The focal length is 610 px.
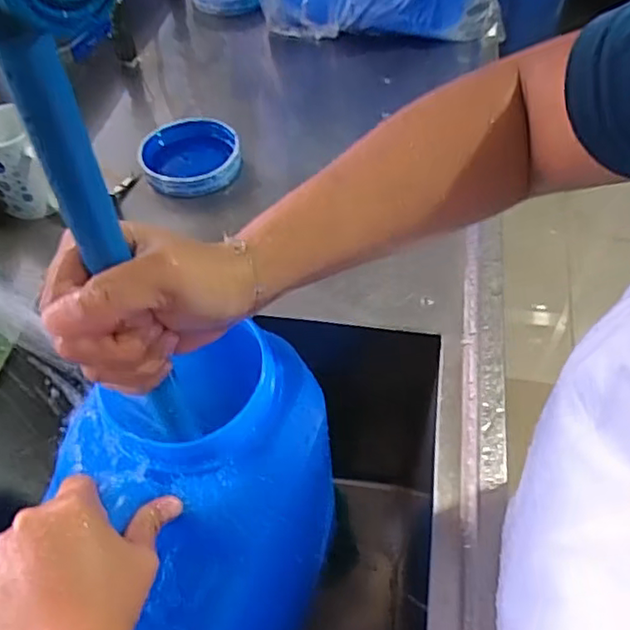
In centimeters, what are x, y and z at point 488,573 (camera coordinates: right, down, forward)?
(13.3, 19.9, 44.7)

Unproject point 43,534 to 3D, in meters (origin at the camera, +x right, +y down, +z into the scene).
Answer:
(-0.135, 0.109, 0.289)

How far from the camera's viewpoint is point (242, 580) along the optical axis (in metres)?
0.368

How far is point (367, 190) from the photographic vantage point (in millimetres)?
348

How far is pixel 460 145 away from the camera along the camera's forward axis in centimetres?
35.9

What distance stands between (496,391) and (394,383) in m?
0.249

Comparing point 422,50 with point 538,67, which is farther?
point 422,50

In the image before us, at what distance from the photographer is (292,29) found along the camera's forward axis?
97.6cm

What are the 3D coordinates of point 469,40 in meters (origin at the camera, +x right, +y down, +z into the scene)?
(0.227, -0.399, 0.963)

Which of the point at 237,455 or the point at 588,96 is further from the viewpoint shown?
the point at 237,455

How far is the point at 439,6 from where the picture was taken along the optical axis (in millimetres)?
934

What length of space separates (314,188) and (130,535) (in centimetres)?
21.9

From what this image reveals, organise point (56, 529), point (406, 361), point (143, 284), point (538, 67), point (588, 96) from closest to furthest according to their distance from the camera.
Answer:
point (143, 284)
point (56, 529)
point (588, 96)
point (538, 67)
point (406, 361)

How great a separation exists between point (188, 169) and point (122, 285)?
0.556 metres

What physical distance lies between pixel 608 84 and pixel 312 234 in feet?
0.526

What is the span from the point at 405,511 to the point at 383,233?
1.907 ft

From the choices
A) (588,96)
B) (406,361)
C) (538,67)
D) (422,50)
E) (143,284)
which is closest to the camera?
(143,284)

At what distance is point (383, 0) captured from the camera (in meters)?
0.908

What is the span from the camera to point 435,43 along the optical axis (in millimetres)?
968

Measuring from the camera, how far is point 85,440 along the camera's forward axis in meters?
0.392

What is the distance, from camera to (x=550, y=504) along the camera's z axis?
0.292 metres

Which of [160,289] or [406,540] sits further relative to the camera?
[406,540]

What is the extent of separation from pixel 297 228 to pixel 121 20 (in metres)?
0.704
